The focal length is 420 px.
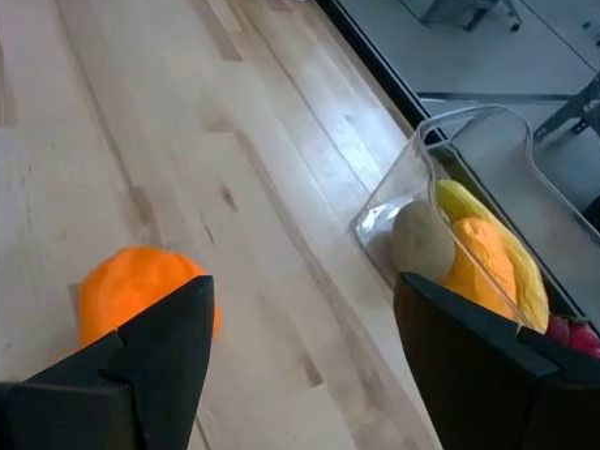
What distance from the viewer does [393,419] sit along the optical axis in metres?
0.288

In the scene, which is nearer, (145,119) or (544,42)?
(145,119)

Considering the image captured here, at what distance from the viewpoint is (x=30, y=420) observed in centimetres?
3.6

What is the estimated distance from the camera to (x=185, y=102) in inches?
14.64

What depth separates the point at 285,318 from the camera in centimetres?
29.5

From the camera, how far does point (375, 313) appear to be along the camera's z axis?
1.090 ft

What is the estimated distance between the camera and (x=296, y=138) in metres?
0.411

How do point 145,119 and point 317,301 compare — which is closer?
point 317,301

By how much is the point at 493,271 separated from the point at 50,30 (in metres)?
0.419

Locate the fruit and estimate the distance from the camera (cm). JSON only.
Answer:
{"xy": [140, 294], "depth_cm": 20.4}

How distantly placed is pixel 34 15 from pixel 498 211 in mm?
483

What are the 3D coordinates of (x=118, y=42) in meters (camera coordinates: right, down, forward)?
(-0.167, -0.167, 0.377)

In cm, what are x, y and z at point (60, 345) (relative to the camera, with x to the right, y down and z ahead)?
(-13.1, 6.6, 22.3)

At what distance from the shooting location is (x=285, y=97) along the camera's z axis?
17.31 inches

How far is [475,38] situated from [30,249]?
3751mm

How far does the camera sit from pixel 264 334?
28.1 centimetres

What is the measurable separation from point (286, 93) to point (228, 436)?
1.091 feet

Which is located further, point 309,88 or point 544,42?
point 544,42
